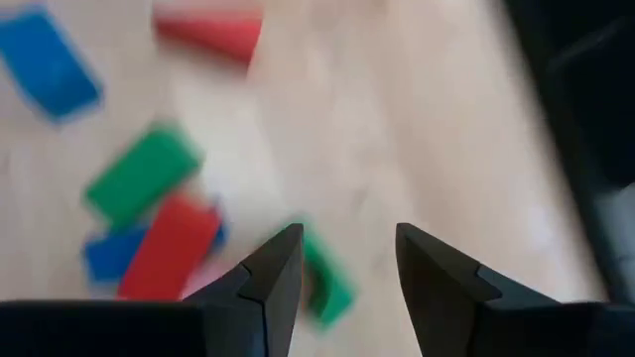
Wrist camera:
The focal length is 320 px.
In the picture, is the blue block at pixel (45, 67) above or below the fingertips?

In the picture, the blue block at pixel (45, 67) is above the fingertips.

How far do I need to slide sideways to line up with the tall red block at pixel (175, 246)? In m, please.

It comes to 0.083 m left.

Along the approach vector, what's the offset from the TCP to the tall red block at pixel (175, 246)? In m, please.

Approximately 0.043 m.

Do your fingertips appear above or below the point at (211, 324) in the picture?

In the picture, the fingertips are above the point at (211, 324).

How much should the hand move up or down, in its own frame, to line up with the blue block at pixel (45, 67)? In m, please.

You need 0.053 m up.

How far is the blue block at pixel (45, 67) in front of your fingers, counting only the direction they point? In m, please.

Estimated 0.085 m.

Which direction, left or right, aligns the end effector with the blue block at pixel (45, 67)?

For the blue block at pixel (45, 67), it's left.

